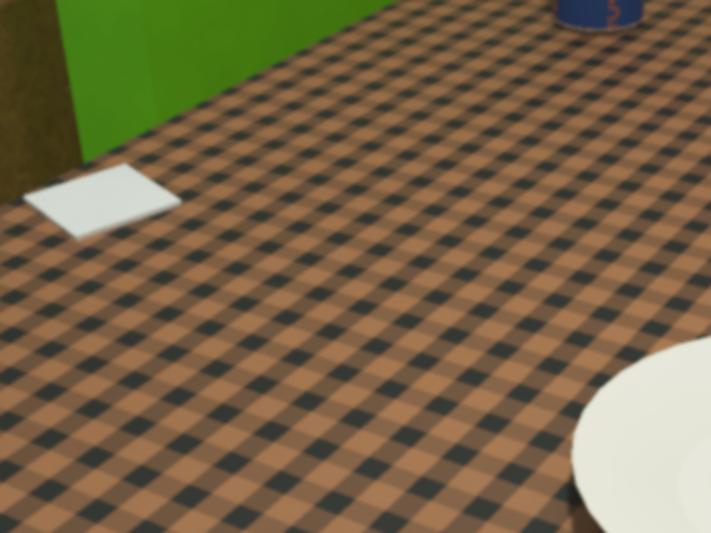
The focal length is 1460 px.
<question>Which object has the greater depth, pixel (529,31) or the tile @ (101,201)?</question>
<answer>Pixel (529,31)</answer>
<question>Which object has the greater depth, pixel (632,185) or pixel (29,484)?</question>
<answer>Pixel (632,185)</answer>
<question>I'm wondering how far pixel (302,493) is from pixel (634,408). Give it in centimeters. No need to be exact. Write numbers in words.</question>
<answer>Twelve centimetres</answer>
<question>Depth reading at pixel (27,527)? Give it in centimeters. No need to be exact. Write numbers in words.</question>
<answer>Forty-eight centimetres</answer>
